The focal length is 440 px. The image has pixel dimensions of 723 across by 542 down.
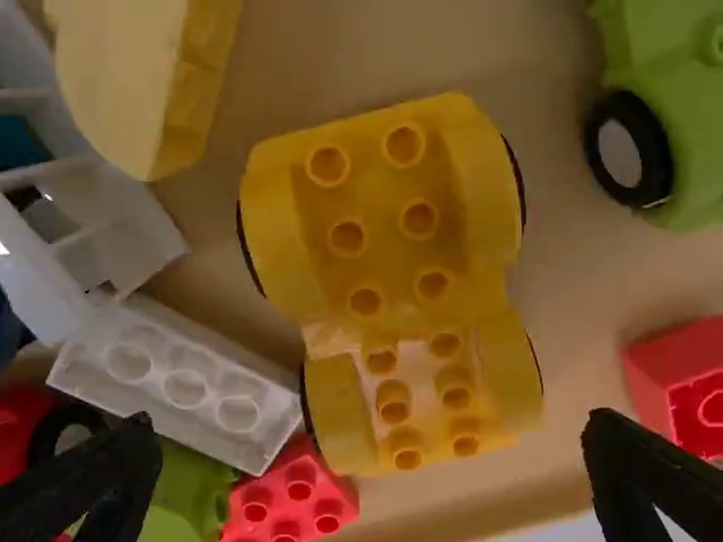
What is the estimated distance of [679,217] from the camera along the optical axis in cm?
10.2

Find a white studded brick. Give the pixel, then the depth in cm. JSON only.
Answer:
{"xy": [182, 384], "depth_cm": 12.0}

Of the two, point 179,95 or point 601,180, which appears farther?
point 601,180

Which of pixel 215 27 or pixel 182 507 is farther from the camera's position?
pixel 182 507

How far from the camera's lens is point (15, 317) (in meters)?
0.091

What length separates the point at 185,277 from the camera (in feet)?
0.403

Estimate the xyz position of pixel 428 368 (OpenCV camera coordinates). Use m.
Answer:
(0.014, 0.023, 0.111)

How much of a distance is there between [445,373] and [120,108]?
9.1cm

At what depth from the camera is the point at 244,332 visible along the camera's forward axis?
0.129m

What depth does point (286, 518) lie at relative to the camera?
14.2 cm

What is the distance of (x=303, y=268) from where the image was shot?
93 millimetres

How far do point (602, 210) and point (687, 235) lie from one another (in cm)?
2.8

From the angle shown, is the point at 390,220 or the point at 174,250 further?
the point at 174,250

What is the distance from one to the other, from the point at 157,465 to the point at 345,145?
0.080 metres

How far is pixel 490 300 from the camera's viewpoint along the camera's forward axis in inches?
4.16

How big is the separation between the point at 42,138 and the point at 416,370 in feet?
0.356

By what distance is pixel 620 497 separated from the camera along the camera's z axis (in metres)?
0.082

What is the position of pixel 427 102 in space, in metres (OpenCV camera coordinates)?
(0.012, -0.038, 0.096)
